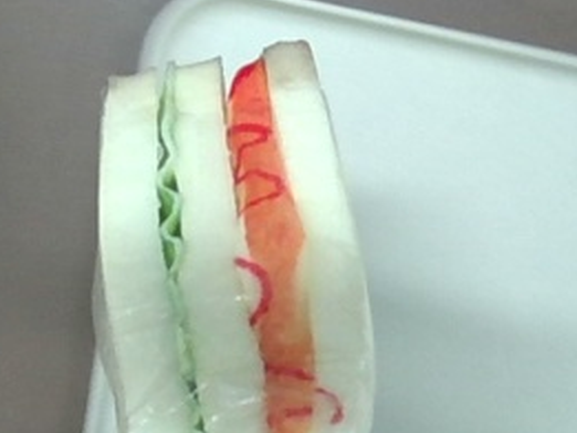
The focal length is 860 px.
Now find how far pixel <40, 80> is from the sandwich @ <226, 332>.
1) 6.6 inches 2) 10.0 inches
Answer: 2
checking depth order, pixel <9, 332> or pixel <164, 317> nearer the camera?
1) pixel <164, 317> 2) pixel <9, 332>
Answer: 1
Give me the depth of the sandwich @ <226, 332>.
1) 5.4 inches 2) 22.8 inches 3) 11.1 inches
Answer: 1
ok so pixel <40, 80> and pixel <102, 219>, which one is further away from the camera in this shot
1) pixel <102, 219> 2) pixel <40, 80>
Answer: 2
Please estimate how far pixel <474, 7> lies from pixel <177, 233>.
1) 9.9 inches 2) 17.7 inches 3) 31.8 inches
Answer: 1
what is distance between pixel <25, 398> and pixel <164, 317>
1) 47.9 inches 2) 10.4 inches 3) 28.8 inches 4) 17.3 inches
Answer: 2
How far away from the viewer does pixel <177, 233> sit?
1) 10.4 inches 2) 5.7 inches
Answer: 2
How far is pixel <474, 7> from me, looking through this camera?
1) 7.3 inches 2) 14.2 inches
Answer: 2
